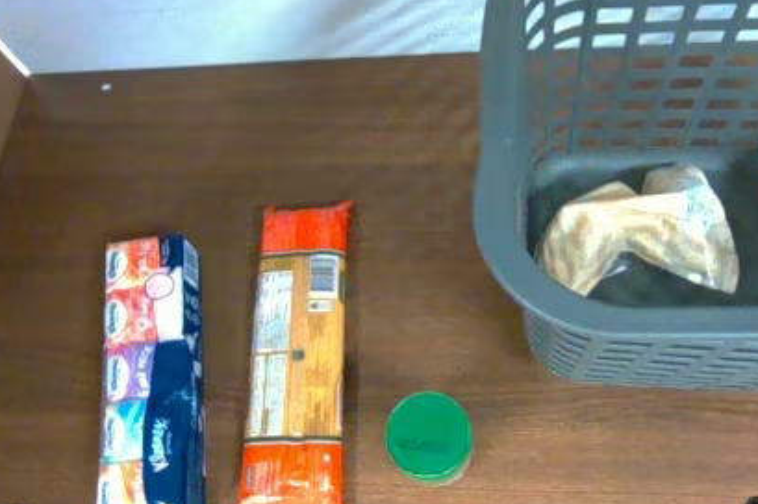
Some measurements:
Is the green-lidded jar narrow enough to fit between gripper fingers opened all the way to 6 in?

yes

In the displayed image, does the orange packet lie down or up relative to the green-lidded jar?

up

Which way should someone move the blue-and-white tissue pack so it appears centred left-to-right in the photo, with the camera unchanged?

right

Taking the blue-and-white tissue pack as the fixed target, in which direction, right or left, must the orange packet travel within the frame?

left

